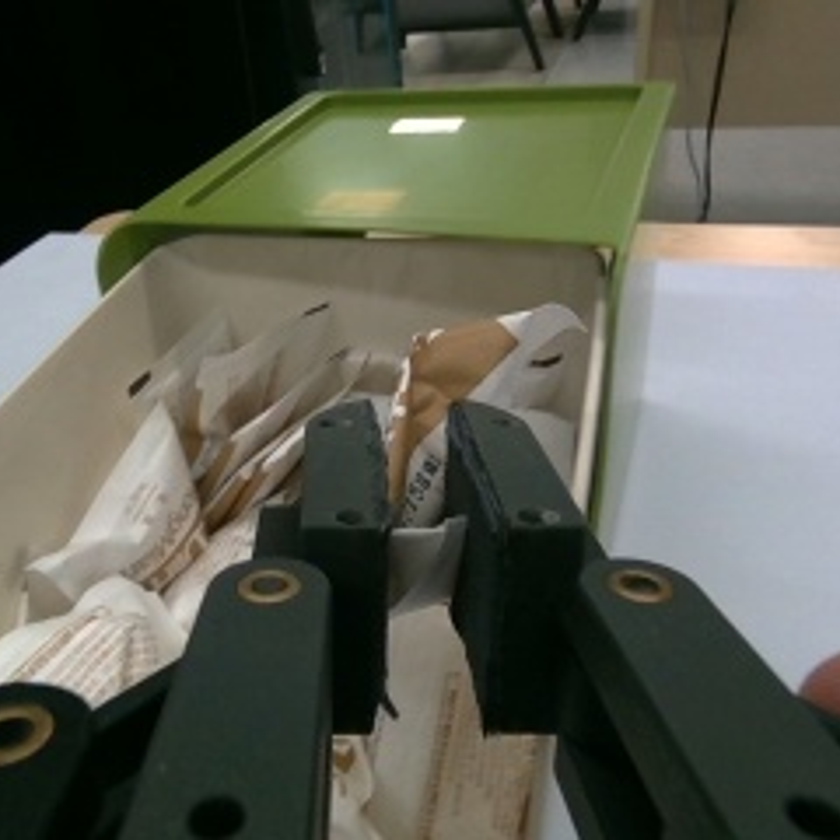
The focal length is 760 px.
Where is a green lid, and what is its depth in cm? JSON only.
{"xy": [491, 162], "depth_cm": 21.8}
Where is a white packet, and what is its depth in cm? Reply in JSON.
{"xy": [134, 540], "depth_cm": 20.0}
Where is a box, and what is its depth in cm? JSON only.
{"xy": [428, 208], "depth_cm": 19.8}
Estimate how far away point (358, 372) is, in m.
0.227
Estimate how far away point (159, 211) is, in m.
0.219
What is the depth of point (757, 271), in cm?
38.5
